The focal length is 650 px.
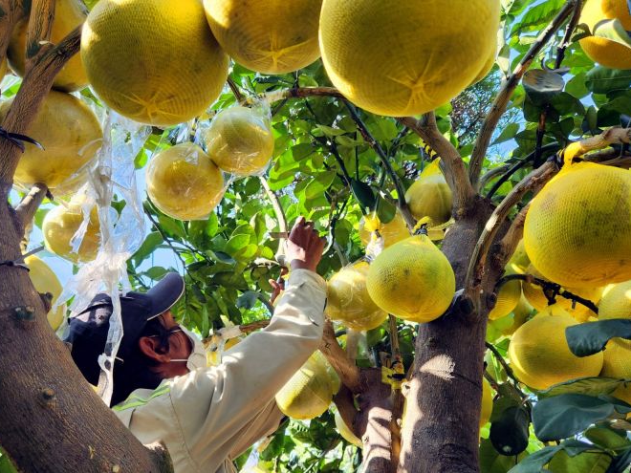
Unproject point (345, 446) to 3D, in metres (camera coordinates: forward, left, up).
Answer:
(3.09, -0.14, -0.99)

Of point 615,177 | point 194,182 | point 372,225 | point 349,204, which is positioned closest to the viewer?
point 615,177

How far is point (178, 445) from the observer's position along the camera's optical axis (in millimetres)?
1503

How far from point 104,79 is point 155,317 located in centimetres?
125

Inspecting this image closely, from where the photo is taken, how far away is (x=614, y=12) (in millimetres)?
1270

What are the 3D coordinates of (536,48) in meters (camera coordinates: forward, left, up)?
(1.65, -0.55, 0.47)

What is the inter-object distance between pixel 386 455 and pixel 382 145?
1086 mm

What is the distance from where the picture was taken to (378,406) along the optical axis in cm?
224

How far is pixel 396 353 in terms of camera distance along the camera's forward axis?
7.48 feet

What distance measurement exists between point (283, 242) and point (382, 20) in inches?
67.2

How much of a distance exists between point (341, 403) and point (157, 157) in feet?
3.71

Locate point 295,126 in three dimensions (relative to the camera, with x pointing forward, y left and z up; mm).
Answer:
(2503, 75, 421)

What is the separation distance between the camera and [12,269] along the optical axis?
1015 millimetres

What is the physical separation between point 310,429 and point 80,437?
2206 mm

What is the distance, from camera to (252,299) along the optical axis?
2.17m

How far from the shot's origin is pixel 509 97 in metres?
1.79

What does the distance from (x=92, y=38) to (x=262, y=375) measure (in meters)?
0.98

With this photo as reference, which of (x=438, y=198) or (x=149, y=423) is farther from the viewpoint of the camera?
(x=438, y=198)

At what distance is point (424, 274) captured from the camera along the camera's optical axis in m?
1.53

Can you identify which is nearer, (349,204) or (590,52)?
(590,52)

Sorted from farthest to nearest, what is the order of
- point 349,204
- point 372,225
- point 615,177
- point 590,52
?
point 349,204
point 372,225
point 590,52
point 615,177

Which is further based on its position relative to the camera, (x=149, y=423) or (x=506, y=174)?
(x=506, y=174)

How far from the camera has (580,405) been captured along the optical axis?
1.11 metres
